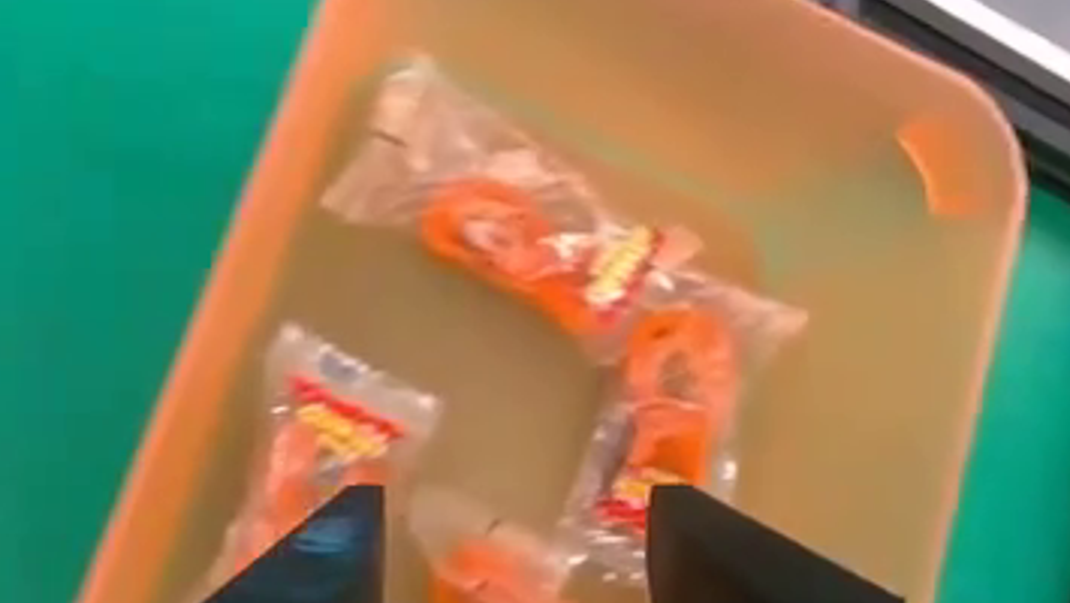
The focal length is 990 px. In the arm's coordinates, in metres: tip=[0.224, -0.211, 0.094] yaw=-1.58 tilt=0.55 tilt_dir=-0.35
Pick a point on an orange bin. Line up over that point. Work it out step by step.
Orange bin: pixel (863, 227)
Spot straight below the gripper: (401, 534)
Gap right in the image ≈ 0.095 m
Gap up in the image ≈ 0.066 m
Image right, in the arm's axes = (cos(yaw), sin(yaw)) = (cos(-1.58), sin(-1.58)) = (-0.009, -1.000)
Image up, in the arm's axes = (-sin(yaw), cos(yaw)) = (1.000, -0.009)
Move = gap right × image right + gap up × image up = 0.095 × (-0.009, -1.000) + 0.066 × (1.000, -0.009) = (0.065, -0.096) m
Target = tip + move = (0.224, -0.211) + (0.065, -0.096) = (0.289, -0.307) m
Length of the move = √(0.065² + (-0.096)²) = 0.116 m
Lined up before the move (within 0.02 m)? 0.116 ≥ 0.02, so no
